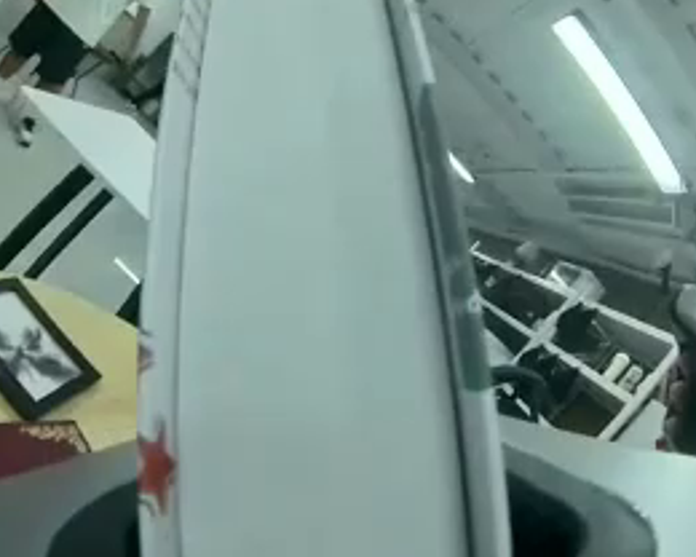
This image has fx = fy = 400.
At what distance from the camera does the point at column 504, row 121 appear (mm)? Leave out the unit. 3531
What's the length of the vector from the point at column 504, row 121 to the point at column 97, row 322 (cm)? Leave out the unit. 386.1
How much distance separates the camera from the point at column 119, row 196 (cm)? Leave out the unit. 78.8
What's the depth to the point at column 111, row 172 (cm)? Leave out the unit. 81.3
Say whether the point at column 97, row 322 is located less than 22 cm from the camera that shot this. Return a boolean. False
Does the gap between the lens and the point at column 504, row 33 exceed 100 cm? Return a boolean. True
